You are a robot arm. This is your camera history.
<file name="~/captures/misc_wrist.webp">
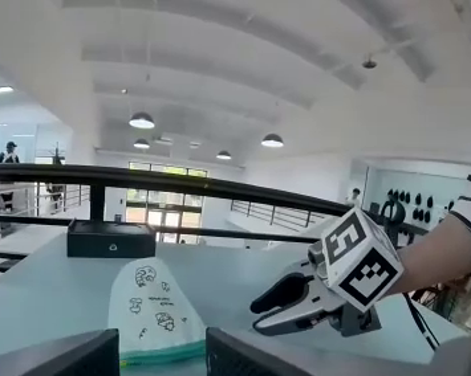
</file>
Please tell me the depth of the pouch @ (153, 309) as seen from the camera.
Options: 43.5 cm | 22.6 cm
22.6 cm
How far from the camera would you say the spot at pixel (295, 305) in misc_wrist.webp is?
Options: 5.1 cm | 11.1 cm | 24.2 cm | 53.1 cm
24.2 cm
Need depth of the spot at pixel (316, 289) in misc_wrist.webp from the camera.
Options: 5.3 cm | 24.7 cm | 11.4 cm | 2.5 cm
24.7 cm
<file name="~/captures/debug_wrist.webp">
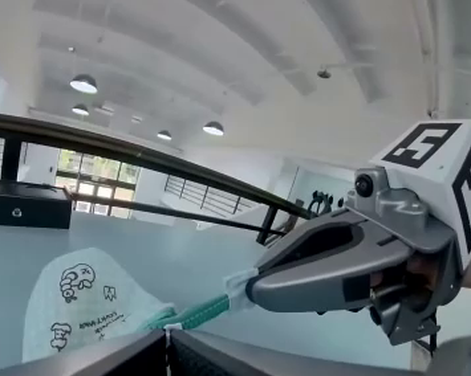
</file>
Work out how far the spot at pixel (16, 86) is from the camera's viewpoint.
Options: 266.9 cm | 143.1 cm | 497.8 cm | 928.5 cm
266.9 cm
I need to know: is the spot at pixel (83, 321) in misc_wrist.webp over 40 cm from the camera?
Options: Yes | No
No
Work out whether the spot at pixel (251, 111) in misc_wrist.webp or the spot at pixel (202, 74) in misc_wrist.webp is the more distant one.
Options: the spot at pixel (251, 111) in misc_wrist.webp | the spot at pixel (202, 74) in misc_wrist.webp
the spot at pixel (251, 111) in misc_wrist.webp
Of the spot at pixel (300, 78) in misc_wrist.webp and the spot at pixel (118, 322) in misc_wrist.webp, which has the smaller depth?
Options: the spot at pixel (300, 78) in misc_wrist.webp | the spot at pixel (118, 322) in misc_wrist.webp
the spot at pixel (118, 322) in misc_wrist.webp
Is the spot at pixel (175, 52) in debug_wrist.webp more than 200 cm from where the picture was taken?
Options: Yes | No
Yes
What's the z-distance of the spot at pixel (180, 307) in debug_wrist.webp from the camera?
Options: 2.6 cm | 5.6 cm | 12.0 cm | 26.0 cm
26.0 cm
